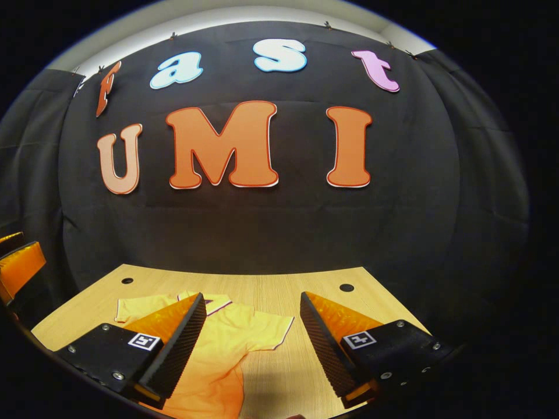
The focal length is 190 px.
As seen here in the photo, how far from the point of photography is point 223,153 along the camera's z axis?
1.658 feet

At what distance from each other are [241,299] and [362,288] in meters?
0.380

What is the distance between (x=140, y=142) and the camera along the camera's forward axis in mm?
472

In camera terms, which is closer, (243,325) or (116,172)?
(243,325)

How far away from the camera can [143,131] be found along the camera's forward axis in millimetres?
465

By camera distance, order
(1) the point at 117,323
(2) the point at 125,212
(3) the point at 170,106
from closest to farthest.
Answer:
1. (1) the point at 117,323
2. (3) the point at 170,106
3. (2) the point at 125,212

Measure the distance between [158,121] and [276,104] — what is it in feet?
1.296

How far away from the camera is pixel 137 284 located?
1.517ft

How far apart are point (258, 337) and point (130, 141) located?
78.9 centimetres

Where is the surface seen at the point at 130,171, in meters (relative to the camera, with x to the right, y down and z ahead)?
(-0.512, -0.158, 0.493)

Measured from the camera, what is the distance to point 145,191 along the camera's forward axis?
0.519 meters

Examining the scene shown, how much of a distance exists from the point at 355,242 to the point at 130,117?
0.982 metres

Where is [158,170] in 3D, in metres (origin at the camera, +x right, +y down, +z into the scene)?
(-0.386, -0.148, 0.503)

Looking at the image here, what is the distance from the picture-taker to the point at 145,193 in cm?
52.0

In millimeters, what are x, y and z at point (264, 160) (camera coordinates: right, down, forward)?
(-41, -158, 522)

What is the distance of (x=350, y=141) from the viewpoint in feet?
1.729

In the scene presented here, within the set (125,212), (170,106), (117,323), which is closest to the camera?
(117,323)

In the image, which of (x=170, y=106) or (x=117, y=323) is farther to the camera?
(x=170, y=106)

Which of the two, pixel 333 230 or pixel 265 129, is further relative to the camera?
pixel 333 230

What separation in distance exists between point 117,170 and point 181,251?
43.8cm

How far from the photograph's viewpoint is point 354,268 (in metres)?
0.648

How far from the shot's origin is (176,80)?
17.21 inches

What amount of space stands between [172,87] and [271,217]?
0.634m
